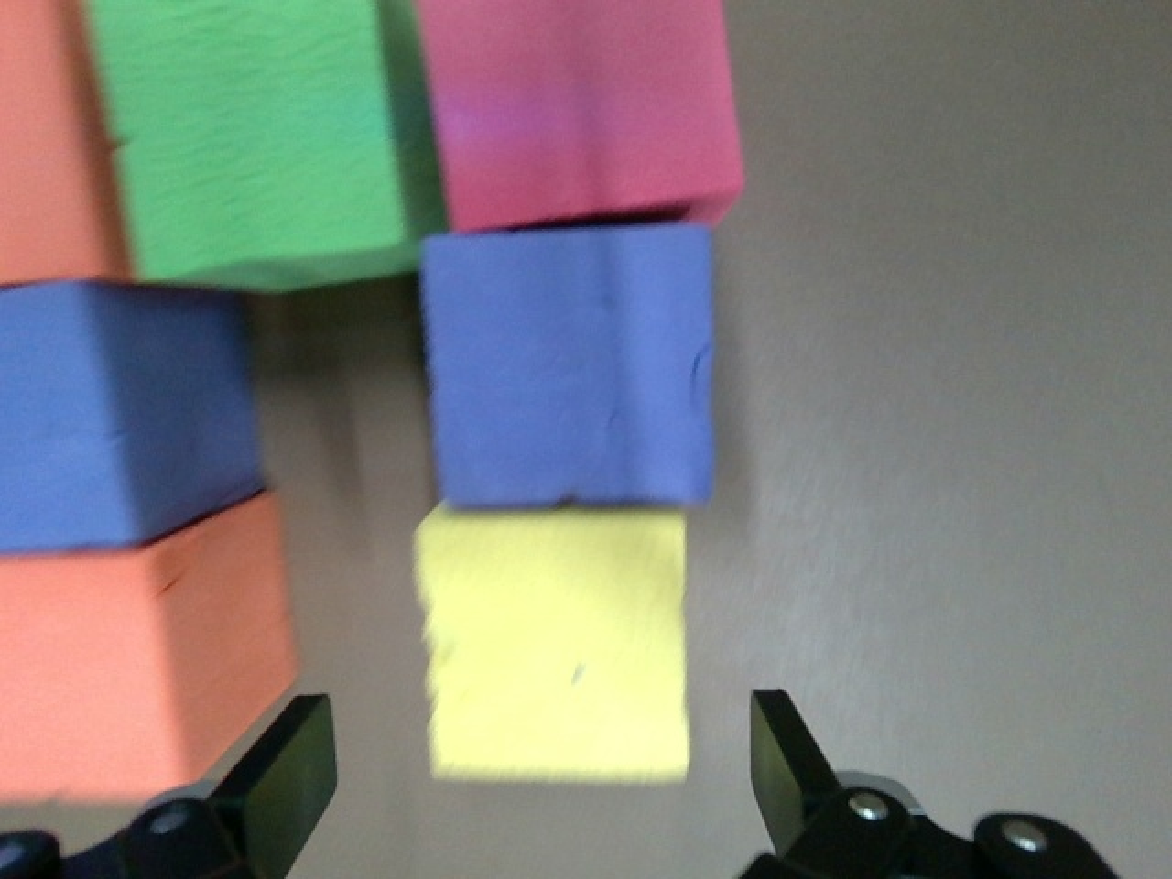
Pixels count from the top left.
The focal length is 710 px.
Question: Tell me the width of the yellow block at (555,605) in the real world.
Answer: 5.7 centimeters

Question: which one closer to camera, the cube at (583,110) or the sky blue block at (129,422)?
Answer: the cube

